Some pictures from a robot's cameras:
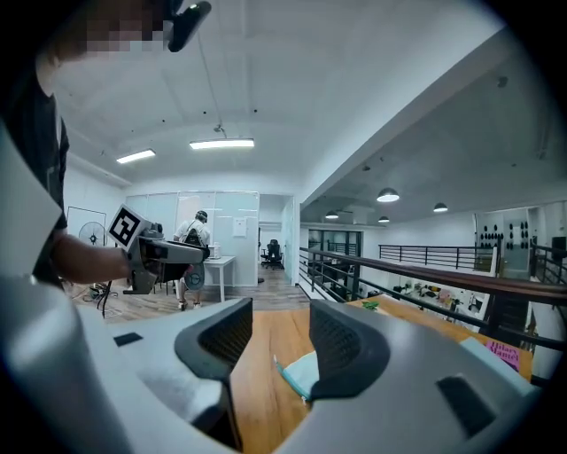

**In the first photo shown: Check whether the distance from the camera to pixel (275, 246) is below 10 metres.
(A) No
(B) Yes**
(B)

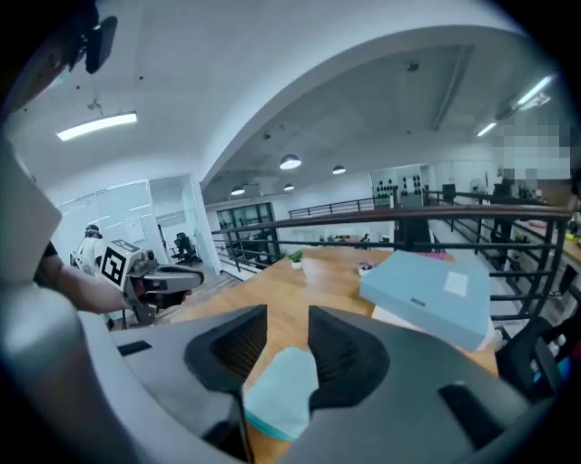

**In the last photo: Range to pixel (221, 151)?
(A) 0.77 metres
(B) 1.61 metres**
(B)

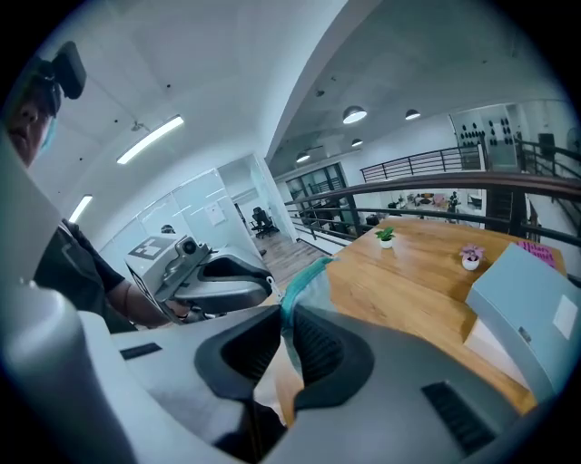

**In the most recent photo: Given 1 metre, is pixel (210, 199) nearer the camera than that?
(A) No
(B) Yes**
(A)

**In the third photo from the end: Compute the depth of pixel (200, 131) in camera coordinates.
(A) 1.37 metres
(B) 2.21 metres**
(B)

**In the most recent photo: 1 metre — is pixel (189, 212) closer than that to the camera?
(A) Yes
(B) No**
(B)

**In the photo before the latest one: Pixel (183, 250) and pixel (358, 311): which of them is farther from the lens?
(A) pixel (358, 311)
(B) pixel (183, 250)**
(B)

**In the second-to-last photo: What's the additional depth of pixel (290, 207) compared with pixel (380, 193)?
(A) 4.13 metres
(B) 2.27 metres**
(B)

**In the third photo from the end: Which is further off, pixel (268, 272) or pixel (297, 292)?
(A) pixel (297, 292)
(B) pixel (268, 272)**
(B)

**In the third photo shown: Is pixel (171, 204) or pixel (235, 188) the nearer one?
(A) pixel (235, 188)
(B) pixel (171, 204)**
(B)

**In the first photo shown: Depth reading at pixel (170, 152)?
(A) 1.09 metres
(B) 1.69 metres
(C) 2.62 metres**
(C)

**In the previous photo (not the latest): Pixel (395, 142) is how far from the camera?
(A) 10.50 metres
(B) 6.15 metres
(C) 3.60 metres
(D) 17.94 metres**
(C)

